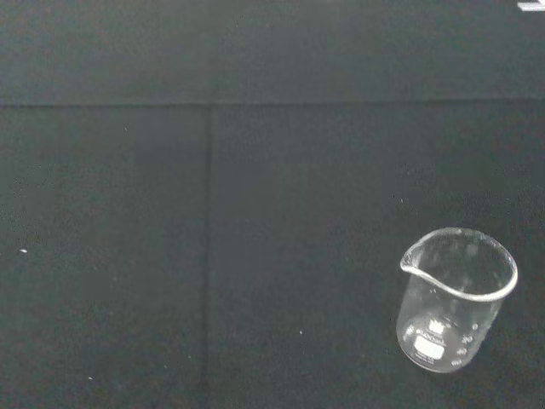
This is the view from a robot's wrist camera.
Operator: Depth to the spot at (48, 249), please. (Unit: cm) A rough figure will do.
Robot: 39 cm or so.
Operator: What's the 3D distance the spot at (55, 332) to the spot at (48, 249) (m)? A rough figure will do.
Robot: That's roughly 0.08 m.
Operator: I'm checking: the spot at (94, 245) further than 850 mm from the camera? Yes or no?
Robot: no
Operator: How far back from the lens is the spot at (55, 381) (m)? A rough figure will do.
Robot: Estimated at 0.32 m.
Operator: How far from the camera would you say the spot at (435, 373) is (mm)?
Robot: Approximately 322 mm.
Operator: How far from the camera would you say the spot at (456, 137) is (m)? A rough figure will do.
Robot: Its depth is about 0.52 m.
